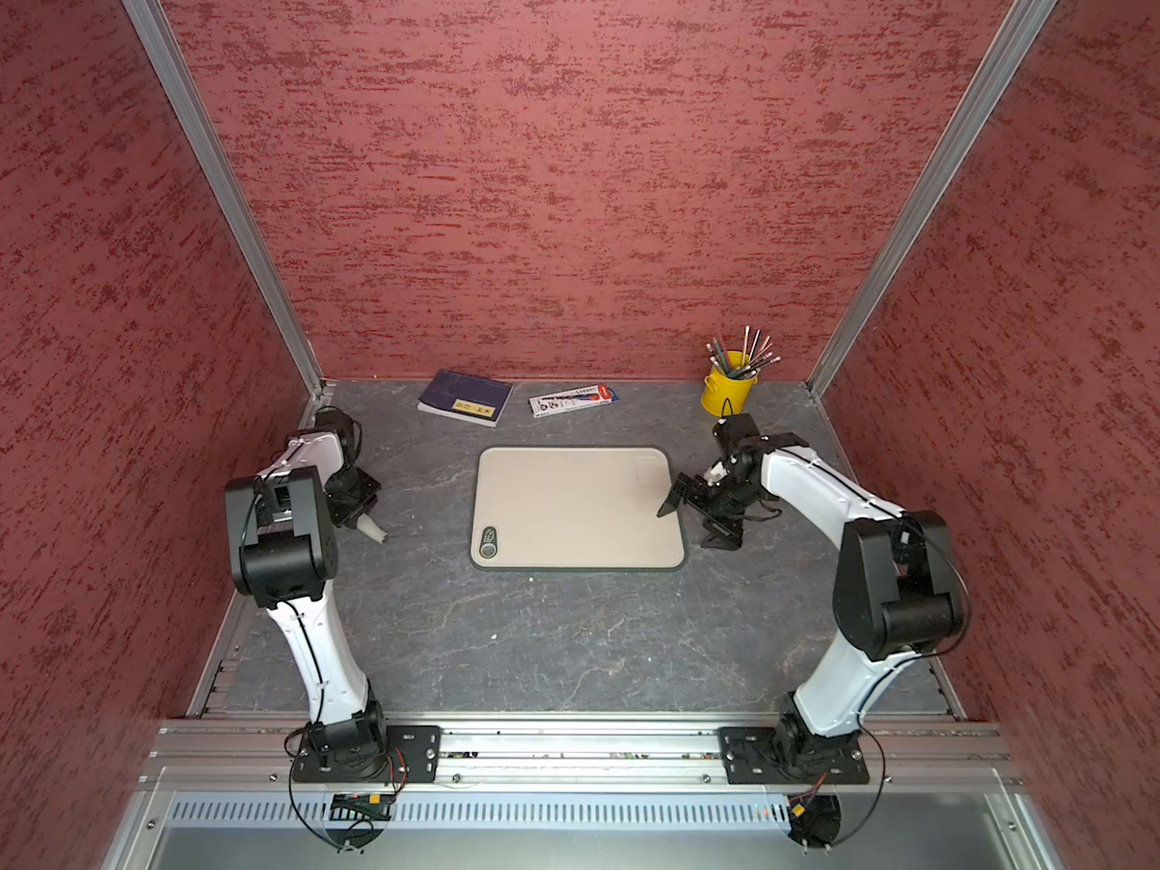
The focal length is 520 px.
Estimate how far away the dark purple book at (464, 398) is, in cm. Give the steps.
True size ≈ 18.9 cm
Edge pixels: (426, 388), (503, 407)
Size in pixels = √((503 − 426)² + (407 − 388)²) = 79 px
Depth = focal length × true size ÷ size in pixels = 520 × 18.9 ÷ 79 = 124.4 cm
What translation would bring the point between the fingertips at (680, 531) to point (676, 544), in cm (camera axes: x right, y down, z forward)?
0.7, 3.4, 5.2
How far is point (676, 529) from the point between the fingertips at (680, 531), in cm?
7.1
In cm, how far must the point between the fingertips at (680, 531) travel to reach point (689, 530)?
8.4
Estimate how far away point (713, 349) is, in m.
1.108
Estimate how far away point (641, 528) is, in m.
0.995
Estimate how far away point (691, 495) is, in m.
0.834
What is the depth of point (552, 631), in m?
0.873
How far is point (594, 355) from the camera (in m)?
1.210
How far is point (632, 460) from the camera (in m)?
1.087
